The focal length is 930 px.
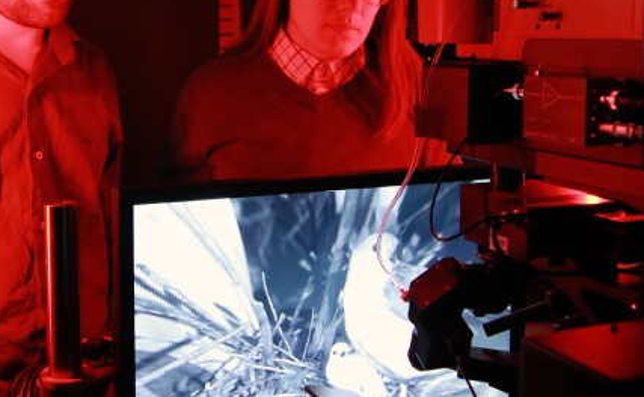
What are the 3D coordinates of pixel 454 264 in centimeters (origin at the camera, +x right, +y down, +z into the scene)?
(12, 6, 87)

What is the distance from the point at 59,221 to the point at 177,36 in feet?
1.77

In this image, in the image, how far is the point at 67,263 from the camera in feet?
3.73

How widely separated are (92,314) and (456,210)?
2.04 feet

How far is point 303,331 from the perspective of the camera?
4.14 feet

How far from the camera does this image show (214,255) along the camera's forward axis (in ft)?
3.91

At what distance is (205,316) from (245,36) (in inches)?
23.7

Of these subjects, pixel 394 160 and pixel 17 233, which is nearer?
pixel 17 233

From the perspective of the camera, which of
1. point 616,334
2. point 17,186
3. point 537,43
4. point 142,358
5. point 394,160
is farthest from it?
point 394,160

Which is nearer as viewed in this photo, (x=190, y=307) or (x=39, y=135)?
(x=190, y=307)

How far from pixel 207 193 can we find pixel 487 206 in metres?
0.42

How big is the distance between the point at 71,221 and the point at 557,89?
648 millimetres

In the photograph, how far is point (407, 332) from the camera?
1.33 m

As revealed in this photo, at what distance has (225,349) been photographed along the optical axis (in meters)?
1.22

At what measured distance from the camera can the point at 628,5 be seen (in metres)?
0.68

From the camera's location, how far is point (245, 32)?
161cm

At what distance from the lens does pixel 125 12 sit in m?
1.51

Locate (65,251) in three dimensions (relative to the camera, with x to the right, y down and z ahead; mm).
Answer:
(-317, 65, 1132)

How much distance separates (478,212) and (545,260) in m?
0.10

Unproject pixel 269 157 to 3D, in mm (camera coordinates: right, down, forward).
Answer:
(-97, -74, 1677)

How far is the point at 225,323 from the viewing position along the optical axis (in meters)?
1.21

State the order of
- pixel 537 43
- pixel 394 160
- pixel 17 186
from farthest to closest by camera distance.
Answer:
pixel 394 160 → pixel 17 186 → pixel 537 43

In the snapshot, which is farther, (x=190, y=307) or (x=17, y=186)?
(x=17, y=186)
